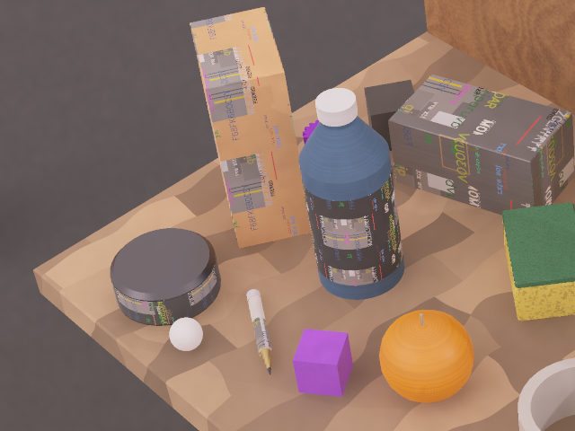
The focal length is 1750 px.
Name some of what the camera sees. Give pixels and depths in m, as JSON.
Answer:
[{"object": "ball", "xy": [186, 334], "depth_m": 1.332}, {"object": "block", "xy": [322, 362], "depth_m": 1.271}]

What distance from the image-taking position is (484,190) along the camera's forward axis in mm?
1411

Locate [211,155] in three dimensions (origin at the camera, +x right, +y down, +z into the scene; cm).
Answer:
(-11.9, -9.4, 275.2)

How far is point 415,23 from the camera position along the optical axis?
295.2cm

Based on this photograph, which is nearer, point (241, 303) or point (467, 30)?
point (241, 303)

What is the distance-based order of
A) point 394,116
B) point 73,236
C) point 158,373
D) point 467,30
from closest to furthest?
1. point 158,373
2. point 394,116
3. point 467,30
4. point 73,236

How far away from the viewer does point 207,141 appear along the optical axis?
9.130 feet

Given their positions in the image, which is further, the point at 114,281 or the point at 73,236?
the point at 73,236

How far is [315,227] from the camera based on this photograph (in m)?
1.34

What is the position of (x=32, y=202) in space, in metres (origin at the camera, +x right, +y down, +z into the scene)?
(-0.397, -0.020, 2.726)

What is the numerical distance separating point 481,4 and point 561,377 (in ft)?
1.44

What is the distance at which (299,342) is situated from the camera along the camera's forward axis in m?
1.29

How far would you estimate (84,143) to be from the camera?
282.5 cm

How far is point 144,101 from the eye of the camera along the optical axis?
9.487 ft

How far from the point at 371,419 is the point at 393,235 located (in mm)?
155

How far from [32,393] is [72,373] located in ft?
0.20

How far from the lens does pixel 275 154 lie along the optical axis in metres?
1.38

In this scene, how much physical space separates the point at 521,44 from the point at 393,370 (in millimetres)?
398
